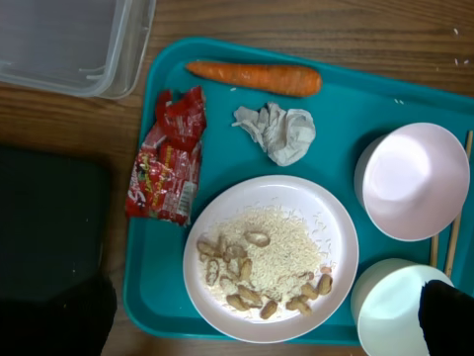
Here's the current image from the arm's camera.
Input: Is the gripper's fingertip position past the red wrapper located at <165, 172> after moving 310 millimeters forward? Answer in JSON.
Output: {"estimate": true}
Input: Assume the white bowl located at <411, 181> stays where it is. Does the gripper need to move right to align with it? Answer in JSON.
Output: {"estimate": true}
Input: To bring the orange carrot to the red wrapper, is the motion to the right or to the left in the image? Answer in JSON.
Output: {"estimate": "left"}
Input: If someone slid the white bowl located at <411, 181> over to the orange carrot, would it travel up or down in the frame? Answer in JSON.
Output: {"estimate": "up"}
Input: To put the red wrapper where the white plate located at <285, 192> is, should it go right or left in the photo? Answer in JSON.
Output: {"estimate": "right"}
Input: Vertically in the frame, which direction is the orange carrot from the white plate located at <285, 192>: down or up? Answer in JSON.
Output: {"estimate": "up"}
Input: Is 300 millimeters of forward travel too little to carry the fingertips to the point where they line up with the white plate located at <285, 192>? Answer in JSON.
Output: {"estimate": false}
Input: Given the orange carrot, is the red wrapper down or up from it in the picture? Answer in JSON.
Output: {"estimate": "down"}
